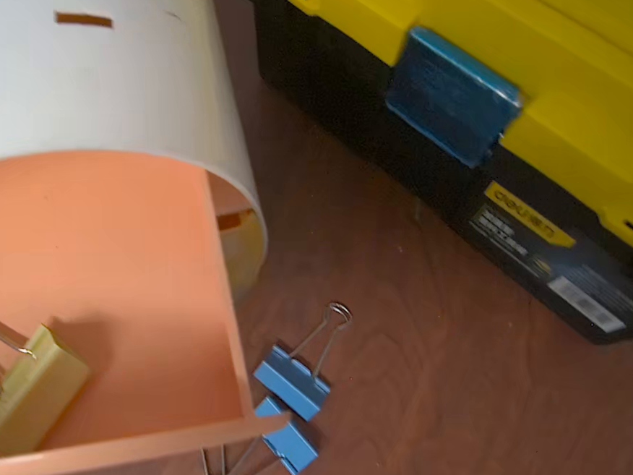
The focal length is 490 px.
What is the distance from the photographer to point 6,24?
0.553 feet

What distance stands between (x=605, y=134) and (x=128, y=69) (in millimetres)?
209

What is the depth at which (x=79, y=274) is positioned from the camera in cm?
20.5

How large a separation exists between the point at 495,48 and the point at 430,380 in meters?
0.212

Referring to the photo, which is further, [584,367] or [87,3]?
[584,367]

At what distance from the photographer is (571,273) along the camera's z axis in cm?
34.9

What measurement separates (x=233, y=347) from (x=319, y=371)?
0.700ft

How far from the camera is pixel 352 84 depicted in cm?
36.4

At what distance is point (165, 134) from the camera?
179 mm

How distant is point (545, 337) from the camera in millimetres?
406

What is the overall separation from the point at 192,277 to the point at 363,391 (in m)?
0.213

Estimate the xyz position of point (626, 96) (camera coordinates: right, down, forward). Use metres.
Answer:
(0.120, -0.051, 0.257)

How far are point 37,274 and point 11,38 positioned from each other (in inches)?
3.68

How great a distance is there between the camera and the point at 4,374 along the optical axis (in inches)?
7.25

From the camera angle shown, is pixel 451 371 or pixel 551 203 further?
pixel 451 371

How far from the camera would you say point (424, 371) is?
1.281ft

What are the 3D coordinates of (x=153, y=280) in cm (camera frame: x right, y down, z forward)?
(-7.2, 1.7, 20.7)

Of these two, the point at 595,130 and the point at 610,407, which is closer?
the point at 595,130

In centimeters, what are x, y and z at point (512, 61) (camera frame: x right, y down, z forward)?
(8.4, -7.3, 27.5)

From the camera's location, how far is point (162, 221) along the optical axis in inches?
8.55

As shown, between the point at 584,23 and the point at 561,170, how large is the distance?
0.058 metres

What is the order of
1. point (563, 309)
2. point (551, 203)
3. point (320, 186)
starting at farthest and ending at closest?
point (320, 186), point (563, 309), point (551, 203)

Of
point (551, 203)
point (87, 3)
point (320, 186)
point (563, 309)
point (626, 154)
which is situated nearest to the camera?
point (87, 3)
